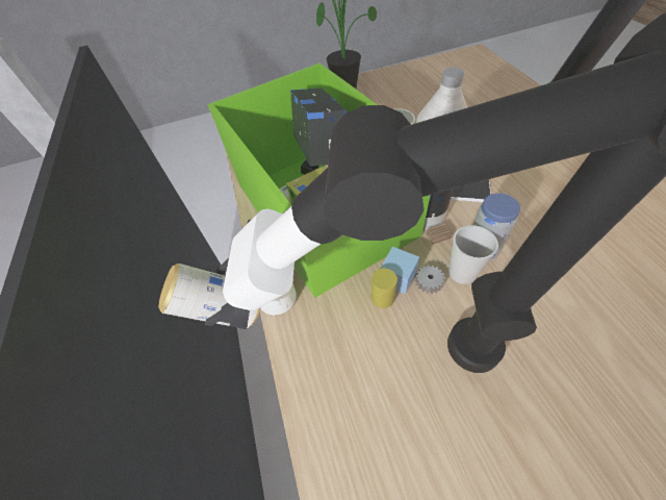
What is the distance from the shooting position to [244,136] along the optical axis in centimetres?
75.7

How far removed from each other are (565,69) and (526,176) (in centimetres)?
22.2

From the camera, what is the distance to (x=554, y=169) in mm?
803

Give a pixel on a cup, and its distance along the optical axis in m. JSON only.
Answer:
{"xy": [474, 246], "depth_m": 0.628}

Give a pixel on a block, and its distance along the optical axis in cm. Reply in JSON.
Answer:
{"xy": [439, 233], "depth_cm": 69.3}

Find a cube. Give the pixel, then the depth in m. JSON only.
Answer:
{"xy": [402, 267], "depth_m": 0.612}

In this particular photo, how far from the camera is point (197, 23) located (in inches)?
89.41

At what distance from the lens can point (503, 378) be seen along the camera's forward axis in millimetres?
537

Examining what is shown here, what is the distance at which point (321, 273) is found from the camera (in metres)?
0.600

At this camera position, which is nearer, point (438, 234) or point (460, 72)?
point (460, 72)

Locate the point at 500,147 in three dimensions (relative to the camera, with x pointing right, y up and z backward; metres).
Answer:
(0.101, 0.062, -0.205)

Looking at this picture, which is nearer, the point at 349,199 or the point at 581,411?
the point at 349,199

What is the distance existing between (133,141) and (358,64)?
69.8cm

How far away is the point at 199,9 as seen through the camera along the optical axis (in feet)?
7.287

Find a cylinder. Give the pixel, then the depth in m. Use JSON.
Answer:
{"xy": [383, 288], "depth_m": 0.571}

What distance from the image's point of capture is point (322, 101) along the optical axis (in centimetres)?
61.2

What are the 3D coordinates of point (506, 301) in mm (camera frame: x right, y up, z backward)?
(204, -61, -401)

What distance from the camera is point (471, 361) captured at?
522 mm

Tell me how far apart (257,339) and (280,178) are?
93.5 centimetres

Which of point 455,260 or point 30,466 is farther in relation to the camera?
point 455,260

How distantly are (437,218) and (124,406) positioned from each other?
2.173 ft
